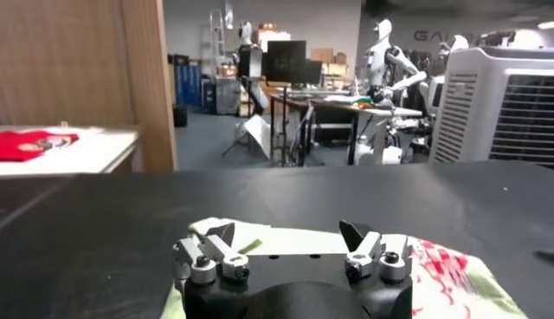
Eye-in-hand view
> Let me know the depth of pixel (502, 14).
245.9 inches
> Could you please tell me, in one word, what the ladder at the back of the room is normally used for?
Climbing
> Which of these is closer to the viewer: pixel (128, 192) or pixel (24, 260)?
pixel (24, 260)
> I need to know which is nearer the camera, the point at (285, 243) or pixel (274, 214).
the point at (285, 243)
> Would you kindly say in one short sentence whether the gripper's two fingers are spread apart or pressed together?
The gripper's two fingers are spread apart.
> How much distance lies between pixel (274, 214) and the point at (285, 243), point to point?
3.5 inches
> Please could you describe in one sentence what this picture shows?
A robot gripper is over a pale cloth with red markings on a black surface, with white humanoid robots, desks and equipment in the room behind.
